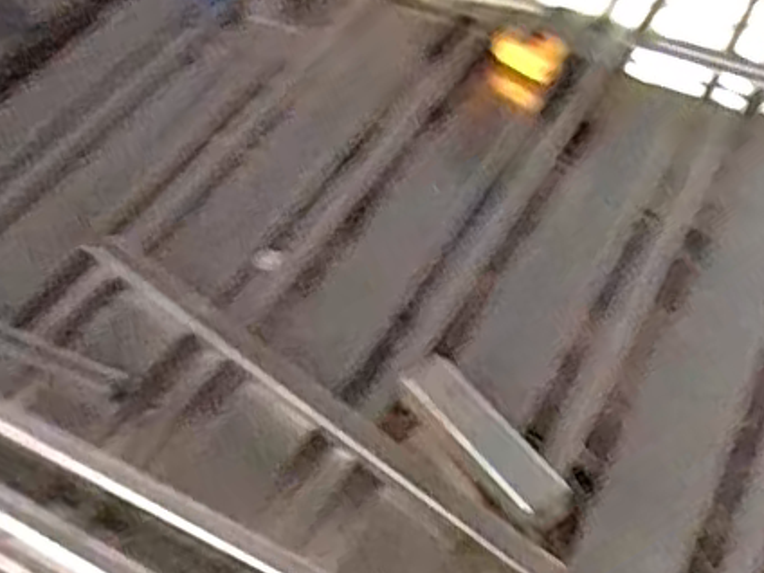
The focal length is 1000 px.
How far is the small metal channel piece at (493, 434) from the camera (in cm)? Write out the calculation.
Opposite edges: (411, 369), (559, 521)
True size ≈ 18.1 cm
Apparent size = √((559 − 411)² + (521 − 369)²) = 212 px
Distance = focal length × true size / apparent size = 1000 × 18.1 / 212 = 85.4 cm
